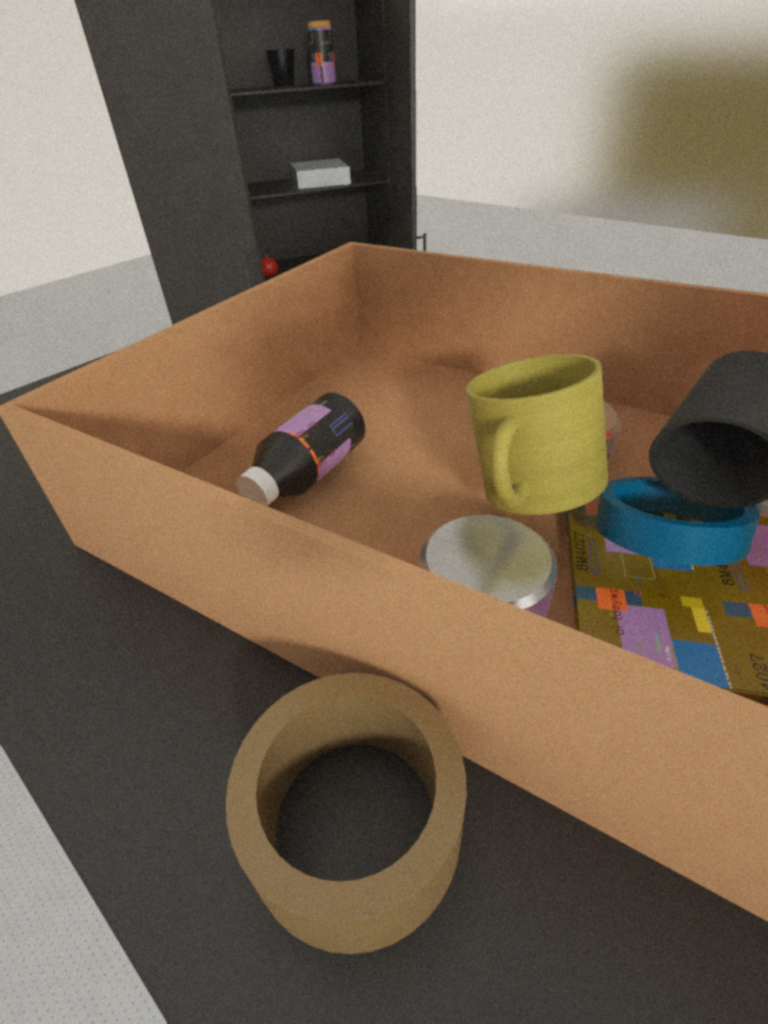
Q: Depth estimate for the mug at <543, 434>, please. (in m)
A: 0.332 m
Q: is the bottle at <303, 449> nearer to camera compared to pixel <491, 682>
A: nope
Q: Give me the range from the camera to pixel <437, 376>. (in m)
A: 0.600 m
